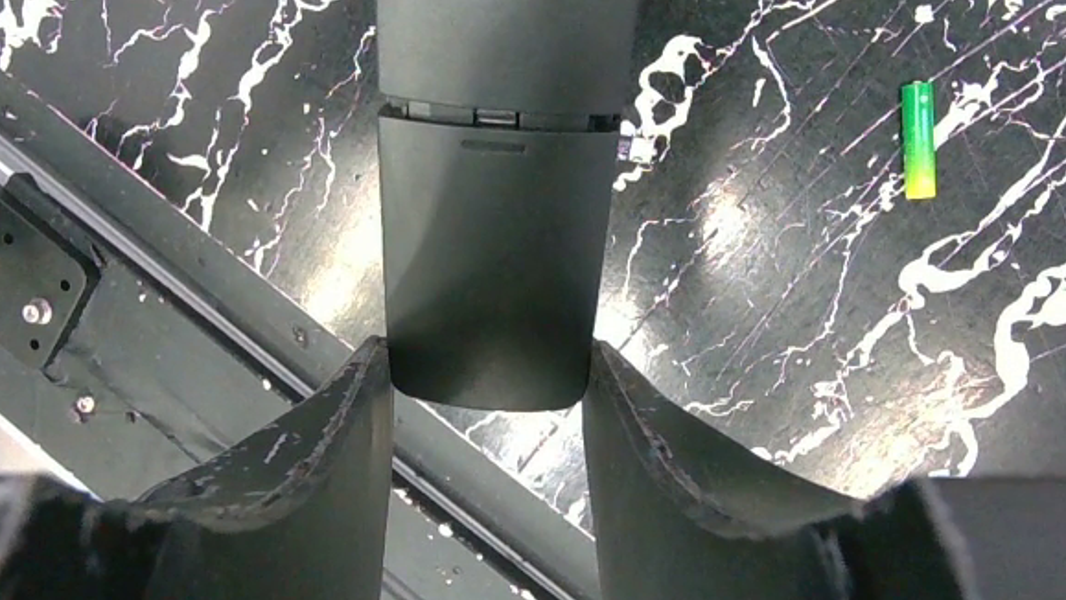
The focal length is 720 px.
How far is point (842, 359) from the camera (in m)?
0.296
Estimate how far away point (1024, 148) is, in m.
0.269
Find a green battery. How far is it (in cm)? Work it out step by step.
Pixel: (919, 92)
Opposite edges: (917, 81), (920, 197)
Apparent span = sqrt((920 - 917)^2 + (197 - 81)^2) = 116 px
True span ≈ 4.3 cm
Distance from the camera = focal length * true span / apparent span = 720 * 4.3 / 116 = 26.7 cm
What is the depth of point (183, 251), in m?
0.364
